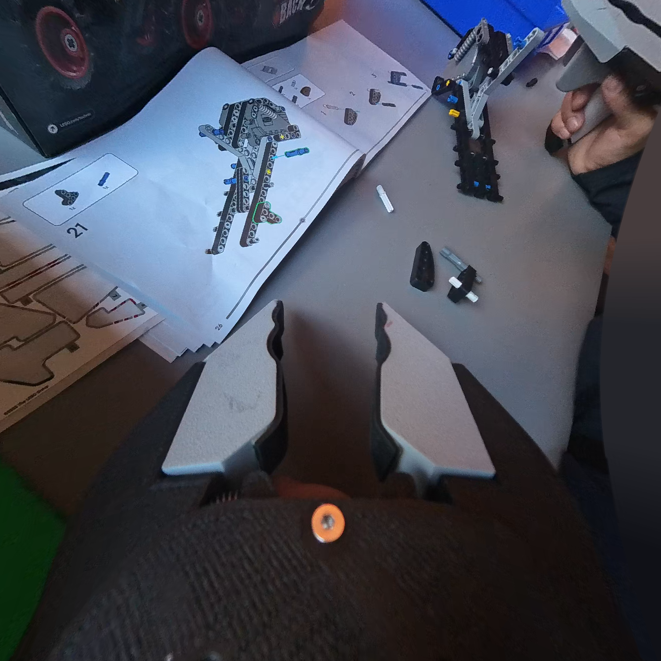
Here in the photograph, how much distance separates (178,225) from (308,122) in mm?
112

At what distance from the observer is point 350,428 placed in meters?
0.154

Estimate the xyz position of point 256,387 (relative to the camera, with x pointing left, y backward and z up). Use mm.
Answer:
(22, -83, -17)

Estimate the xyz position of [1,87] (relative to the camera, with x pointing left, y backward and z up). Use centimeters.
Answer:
(14.4, -12.2, 10.7)

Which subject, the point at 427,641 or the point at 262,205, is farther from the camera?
the point at 262,205

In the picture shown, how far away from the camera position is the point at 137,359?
0.437 ft

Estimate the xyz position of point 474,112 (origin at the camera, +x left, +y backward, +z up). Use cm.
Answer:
(-14.2, -27.4, 21.6)

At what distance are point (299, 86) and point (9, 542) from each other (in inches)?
12.90

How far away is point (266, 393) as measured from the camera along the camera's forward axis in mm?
81

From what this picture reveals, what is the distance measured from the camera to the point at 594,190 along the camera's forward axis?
13.01 inches

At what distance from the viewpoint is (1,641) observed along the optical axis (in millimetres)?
88

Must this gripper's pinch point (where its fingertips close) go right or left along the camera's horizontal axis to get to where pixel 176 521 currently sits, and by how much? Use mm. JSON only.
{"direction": "left", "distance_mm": 28}

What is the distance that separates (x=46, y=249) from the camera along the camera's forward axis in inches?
5.35

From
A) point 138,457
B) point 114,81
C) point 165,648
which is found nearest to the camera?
point 165,648

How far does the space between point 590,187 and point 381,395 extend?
43.4cm

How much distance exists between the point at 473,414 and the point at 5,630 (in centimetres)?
16.2

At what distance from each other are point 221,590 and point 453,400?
0.066 metres

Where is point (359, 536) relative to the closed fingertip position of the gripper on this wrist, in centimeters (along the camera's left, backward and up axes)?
(-0.5, 10.4, -5.1)

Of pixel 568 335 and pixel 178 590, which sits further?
pixel 568 335

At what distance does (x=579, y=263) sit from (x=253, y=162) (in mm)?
325

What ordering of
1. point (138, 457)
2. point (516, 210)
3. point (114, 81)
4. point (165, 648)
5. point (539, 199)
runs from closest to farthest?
1. point (165, 648)
2. point (138, 457)
3. point (114, 81)
4. point (516, 210)
5. point (539, 199)

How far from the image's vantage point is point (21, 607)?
0.093 m

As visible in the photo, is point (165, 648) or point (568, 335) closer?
point (165, 648)

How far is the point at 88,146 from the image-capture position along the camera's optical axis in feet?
0.528

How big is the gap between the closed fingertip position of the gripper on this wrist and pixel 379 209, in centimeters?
11.4

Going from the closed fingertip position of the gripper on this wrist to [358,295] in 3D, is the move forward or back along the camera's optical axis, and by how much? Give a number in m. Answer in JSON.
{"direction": "forward", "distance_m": 0.034}

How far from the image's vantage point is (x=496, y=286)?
0.233 meters
